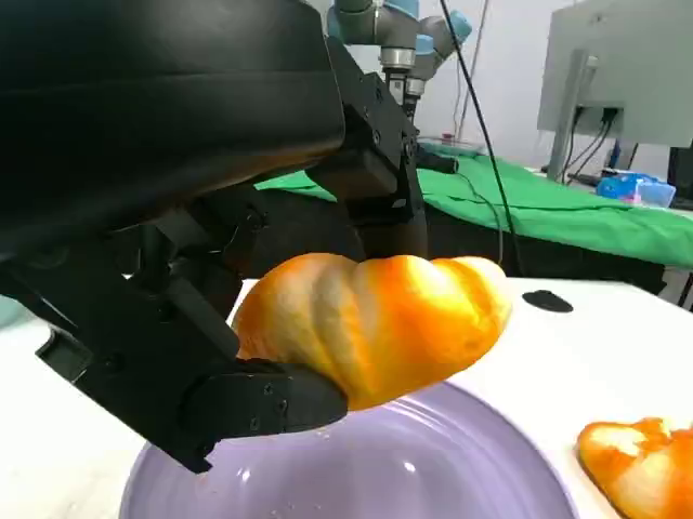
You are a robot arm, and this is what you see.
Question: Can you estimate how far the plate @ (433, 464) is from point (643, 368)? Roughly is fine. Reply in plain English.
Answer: I get 262mm.

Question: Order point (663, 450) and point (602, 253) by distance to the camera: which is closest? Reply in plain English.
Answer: Point (663, 450), I think.

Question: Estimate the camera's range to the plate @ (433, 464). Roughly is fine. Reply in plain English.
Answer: 233mm or so.

